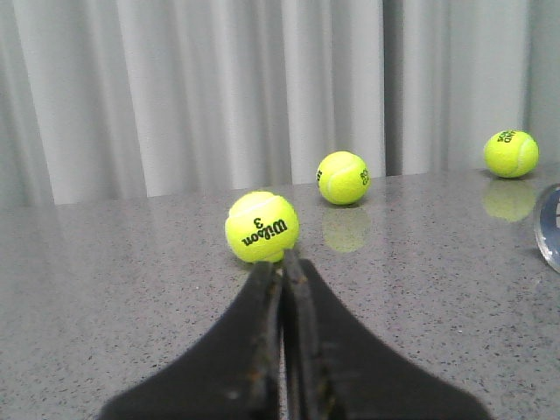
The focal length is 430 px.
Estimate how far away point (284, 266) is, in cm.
11.7
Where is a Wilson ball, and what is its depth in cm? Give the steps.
Position in the image: (260, 227)
Edges: (225, 227), (299, 227)
Size in pixels = 299 − 225 = 74 px
Actual size ≈ 6.8 cm
Depth = focal length × actual size ÷ size in pixels = 430 × 6.8 ÷ 74 = 39.5 cm
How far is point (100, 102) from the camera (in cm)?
66.3
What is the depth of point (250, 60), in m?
0.638
